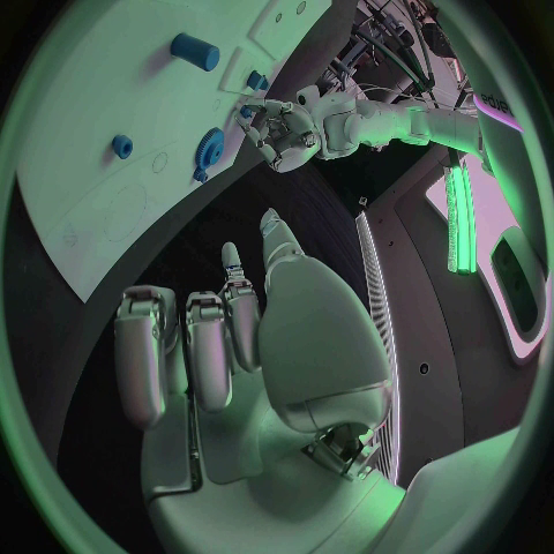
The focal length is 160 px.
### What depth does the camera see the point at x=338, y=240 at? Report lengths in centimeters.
Looks like 173cm.

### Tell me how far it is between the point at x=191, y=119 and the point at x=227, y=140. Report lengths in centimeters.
roughly 14cm

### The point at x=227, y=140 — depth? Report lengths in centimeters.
The depth is 27cm.

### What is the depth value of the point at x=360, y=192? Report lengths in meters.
Approximately 2.44m.

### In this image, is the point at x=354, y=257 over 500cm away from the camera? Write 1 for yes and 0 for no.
0

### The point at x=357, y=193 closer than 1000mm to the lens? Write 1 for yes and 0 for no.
0

